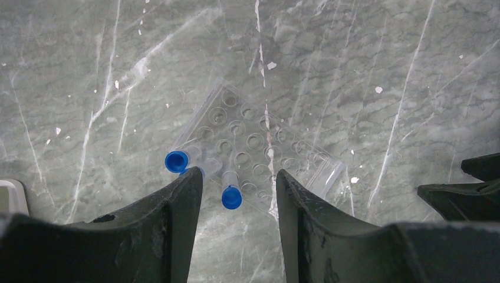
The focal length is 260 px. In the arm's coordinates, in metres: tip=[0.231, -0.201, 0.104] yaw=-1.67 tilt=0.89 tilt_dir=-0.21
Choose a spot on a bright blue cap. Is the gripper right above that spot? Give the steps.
Bright blue cap: pixel (232, 194)
Where the gripper would land: (229, 160)
Gap right in the image ≈ -0.003 m
Gap up in the image ≈ -0.014 m
Image right, in the arm's axes = (cos(yaw), sin(yaw)) = (cos(-1.67), sin(-1.67)) = (-0.099, -0.995)
Image up, in the arm's axes = (-sin(yaw), cos(yaw)) = (0.995, -0.099)
Move = gap right × image right + gap up × image up = -0.003 × (-0.099, -0.995) + (-0.014) × (0.995, -0.099) = (-0.014, 0.004) m
Target = tip + move = (0.231, -0.201) + (-0.014, 0.004) = (0.217, -0.197) m
Length of the move = √((-0.014)² + 0.004²) = 0.015 m
Lined up (within 0.02 m)? 0.015 < 0.02, so yes
